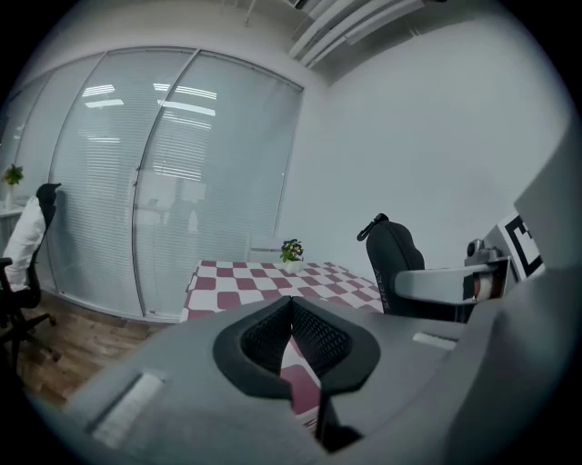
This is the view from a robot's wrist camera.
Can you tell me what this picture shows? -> A wide, fisheye view past a dark gripper shows an office-like room with a checkered tabletop, a small plant, a black case, an office chair and large glass panels with blinds.
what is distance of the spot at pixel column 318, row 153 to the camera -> It's roughly 107.5 centimeters from the lens.
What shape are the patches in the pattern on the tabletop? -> They are squares, arranged like a checkerboard.
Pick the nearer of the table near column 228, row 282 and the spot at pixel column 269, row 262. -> The table near column 228, row 282 is nearer.
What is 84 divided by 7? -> It's 12
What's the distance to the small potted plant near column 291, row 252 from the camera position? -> It's 58.2 centimeters away.
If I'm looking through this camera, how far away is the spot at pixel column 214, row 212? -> The depth is 88.7 centimeters.
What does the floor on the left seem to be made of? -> Wood or wood-look planks
